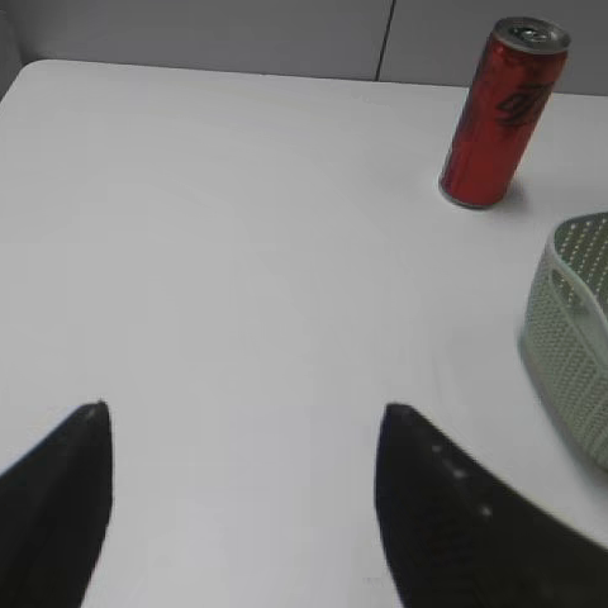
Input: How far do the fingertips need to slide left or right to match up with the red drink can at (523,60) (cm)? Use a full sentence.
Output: Compared with the fingertips, the red drink can at (523,60) sits off to the side by 19.8 centimeters right.
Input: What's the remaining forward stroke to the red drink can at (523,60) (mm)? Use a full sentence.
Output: To be level with the red drink can at (523,60), the gripper must still advance 364 millimeters.
